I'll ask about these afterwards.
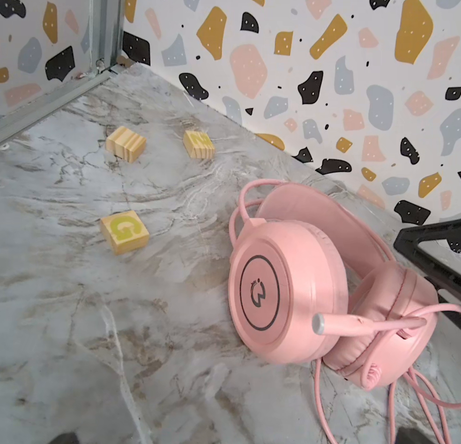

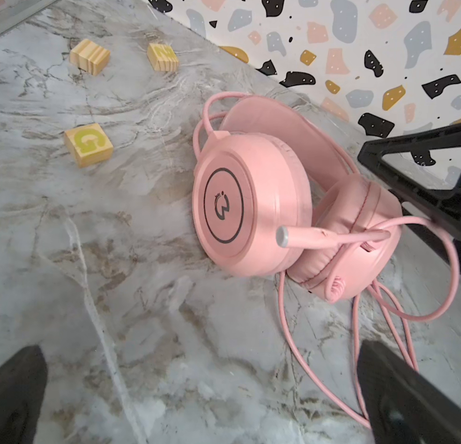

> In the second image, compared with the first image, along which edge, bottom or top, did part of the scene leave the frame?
top
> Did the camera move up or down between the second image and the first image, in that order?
up
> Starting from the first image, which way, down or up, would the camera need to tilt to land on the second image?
down
